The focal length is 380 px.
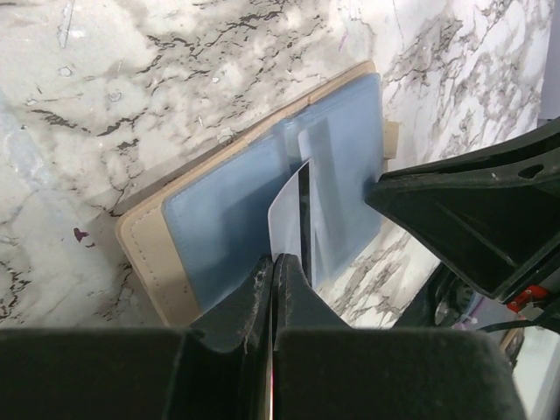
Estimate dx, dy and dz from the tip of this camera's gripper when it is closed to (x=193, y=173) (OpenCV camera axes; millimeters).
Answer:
(-30, -33, -13)

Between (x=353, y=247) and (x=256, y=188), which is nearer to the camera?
(x=256, y=188)

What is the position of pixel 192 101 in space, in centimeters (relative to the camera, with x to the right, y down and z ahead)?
(-3.0, -3.8, 13.4)

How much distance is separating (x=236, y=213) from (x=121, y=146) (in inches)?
1.96

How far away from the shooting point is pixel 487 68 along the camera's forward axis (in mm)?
336

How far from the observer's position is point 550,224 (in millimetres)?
152

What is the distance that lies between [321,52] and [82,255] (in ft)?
0.43

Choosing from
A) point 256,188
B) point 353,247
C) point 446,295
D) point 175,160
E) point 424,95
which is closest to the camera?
point 175,160

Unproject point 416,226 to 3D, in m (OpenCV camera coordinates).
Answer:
(0.071, 0.008, 0.195)

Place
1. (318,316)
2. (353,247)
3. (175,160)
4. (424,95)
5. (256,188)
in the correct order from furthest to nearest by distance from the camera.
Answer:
1. (424,95)
2. (353,247)
3. (256,188)
4. (175,160)
5. (318,316)

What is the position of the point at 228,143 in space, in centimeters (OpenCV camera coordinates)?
(-2.0, -2.6, 14.9)

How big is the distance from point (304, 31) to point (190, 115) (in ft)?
0.22

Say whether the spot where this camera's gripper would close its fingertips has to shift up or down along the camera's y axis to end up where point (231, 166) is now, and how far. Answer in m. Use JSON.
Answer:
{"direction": "up", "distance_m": 0.037}

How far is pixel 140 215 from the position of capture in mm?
123

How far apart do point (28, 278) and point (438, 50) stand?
0.878 ft

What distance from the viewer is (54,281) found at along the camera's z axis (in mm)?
114

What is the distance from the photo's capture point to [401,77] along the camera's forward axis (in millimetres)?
230

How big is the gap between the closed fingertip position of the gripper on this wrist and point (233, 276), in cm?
2.2

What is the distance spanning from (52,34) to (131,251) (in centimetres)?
6.4

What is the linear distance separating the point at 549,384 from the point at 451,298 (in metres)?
2.42

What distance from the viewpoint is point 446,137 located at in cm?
30.4

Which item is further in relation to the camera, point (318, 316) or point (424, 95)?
point (424, 95)

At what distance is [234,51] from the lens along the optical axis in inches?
5.55

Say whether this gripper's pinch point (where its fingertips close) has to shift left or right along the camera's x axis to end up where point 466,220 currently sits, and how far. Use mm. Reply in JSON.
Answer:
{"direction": "right", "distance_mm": 89}

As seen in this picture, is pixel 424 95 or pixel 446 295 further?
pixel 446 295

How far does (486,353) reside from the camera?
0.03m

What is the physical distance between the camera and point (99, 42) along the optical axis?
0.356ft
